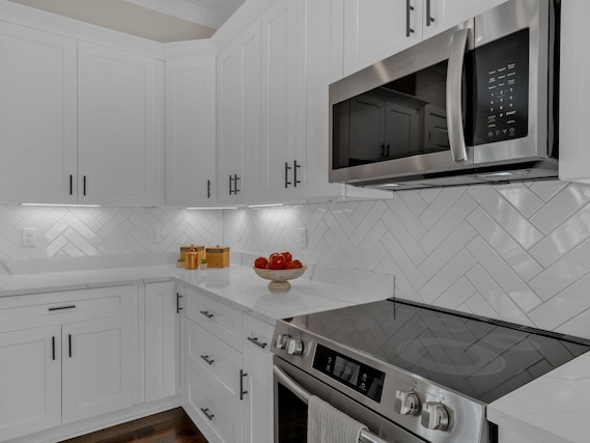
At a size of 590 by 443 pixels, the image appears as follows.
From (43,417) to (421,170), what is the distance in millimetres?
2336

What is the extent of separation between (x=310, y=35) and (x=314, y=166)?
602 millimetres

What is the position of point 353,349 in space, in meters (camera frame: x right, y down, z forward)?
(0.17, 0.37, 1.12)

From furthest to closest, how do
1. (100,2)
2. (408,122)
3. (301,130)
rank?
(100,2)
(301,130)
(408,122)

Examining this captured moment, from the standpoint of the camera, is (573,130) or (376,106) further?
(376,106)

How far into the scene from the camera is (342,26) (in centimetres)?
160

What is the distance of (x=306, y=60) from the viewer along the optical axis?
181 cm

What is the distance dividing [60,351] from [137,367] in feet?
1.48

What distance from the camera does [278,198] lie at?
2.01 m

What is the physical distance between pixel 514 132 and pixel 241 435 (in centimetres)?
158

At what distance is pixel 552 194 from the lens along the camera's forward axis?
1.28m

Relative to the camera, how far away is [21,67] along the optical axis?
2258 millimetres

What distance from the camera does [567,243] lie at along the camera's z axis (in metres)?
1.24

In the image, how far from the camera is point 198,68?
274 cm

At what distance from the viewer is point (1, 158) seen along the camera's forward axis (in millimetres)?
2209

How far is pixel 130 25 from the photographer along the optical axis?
9.46 ft

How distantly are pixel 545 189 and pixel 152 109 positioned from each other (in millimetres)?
2432

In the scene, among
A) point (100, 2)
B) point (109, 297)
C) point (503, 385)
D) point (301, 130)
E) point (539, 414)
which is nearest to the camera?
point (539, 414)

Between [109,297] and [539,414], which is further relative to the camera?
[109,297]

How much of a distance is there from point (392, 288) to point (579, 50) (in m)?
1.16

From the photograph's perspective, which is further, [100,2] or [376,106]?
[100,2]

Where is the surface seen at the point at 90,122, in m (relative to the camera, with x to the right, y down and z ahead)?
(-1.33, -0.64, 2.49)

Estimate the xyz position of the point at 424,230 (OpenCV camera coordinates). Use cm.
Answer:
(55, 4, 167)
